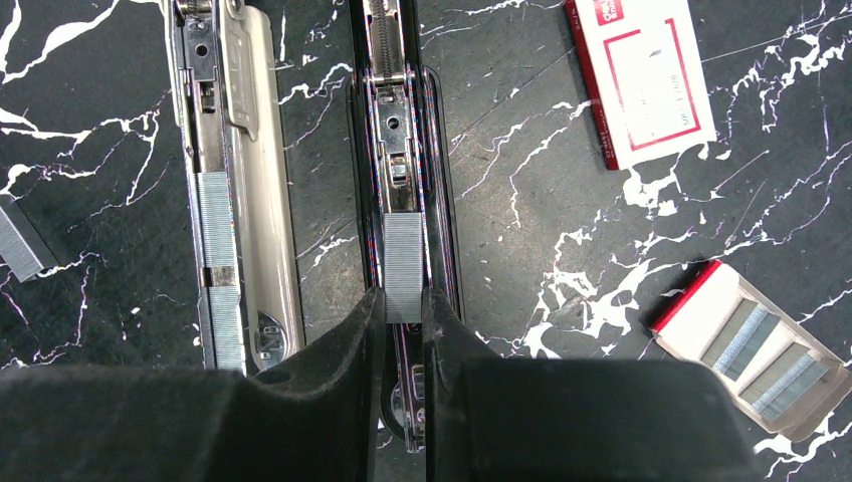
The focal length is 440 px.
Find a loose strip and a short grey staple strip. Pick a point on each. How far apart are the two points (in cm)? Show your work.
Loose strip: pixel (19, 241), depth: about 17.8 cm
Short grey staple strip: pixel (402, 263), depth: about 14.7 cm
Gap in the image plane: about 16.0 cm
Depth gap = 17.8 - 14.7 = 3.1 cm
Total distance = sqrt(gap in the image plane^2 + depth gap^2) = sqrt(16.0^2 + 3.1^2) = 16.3 cm
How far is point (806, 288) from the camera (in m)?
0.182
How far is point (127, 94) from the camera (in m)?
0.176
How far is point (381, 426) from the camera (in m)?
0.191
